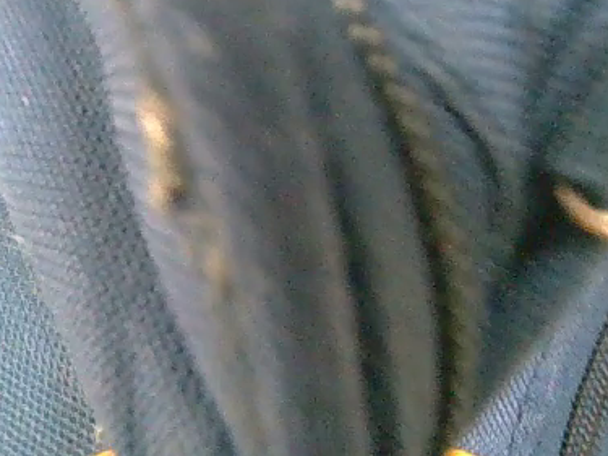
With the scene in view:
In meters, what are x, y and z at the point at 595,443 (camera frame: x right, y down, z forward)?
(0.053, 0.040, 0.121)

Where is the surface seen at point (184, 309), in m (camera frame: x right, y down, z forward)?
(-0.012, 0.008, 0.061)

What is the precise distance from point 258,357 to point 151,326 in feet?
0.040

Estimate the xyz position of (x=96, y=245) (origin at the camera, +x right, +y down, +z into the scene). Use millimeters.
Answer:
(-22, 2, 67)

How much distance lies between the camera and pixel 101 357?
6.4 centimetres

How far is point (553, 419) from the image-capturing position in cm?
12.0

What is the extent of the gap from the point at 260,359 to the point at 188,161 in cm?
2.0

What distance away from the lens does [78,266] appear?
6.7cm

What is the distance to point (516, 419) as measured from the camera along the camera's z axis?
11.9 centimetres

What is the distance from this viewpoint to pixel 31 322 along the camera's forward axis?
0.123 metres

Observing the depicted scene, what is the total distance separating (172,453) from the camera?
6.0 centimetres

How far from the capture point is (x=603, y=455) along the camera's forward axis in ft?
0.397

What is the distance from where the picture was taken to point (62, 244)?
0.225 feet

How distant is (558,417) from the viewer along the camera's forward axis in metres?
0.121
